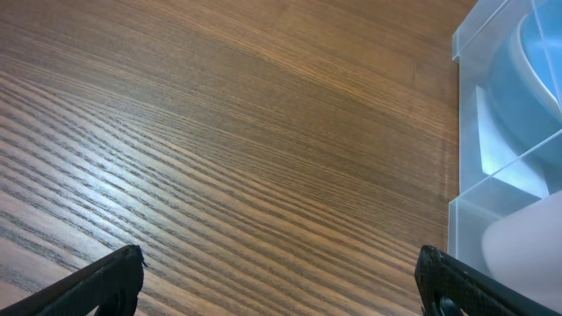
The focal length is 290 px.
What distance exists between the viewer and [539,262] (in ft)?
0.529

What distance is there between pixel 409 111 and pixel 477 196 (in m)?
0.101

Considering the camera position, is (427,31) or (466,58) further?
(427,31)

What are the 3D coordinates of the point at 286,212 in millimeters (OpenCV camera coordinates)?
(3, 39, 204)

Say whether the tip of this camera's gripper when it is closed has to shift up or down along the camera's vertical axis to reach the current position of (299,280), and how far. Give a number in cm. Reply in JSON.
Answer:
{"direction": "down", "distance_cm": 4.5}

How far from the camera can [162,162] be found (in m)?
0.200

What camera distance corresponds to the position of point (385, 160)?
0.248 meters

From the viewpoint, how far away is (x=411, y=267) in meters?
0.206

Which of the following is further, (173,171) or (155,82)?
(155,82)

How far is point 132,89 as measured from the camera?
223 mm

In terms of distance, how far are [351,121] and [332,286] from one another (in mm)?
143

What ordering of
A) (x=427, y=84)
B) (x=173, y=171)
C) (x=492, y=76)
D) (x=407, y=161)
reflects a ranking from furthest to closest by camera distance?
1. (x=427, y=84)
2. (x=492, y=76)
3. (x=407, y=161)
4. (x=173, y=171)

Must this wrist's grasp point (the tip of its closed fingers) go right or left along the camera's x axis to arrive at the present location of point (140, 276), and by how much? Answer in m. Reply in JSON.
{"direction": "left", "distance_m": 0.047}

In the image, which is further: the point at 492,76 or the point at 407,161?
the point at 492,76

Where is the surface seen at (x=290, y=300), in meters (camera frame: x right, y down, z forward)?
(0.005, 0.088, 0.176)

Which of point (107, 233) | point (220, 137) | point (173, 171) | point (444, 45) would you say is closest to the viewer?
point (107, 233)

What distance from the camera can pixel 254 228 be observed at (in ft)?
0.633

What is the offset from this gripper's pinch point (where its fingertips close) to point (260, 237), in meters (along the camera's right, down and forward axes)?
(-0.013, 0.019, 0.096)

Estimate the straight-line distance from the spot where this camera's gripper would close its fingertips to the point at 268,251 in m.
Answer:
0.097

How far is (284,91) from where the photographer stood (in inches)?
10.21

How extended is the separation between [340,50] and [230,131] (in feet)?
0.534

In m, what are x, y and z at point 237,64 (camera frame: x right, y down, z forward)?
(-0.041, -0.087, 0.262)

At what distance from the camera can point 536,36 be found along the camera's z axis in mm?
260

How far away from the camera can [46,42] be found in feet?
0.741

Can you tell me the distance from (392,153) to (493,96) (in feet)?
0.456

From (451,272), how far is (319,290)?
0.401ft

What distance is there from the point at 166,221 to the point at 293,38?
22.2cm
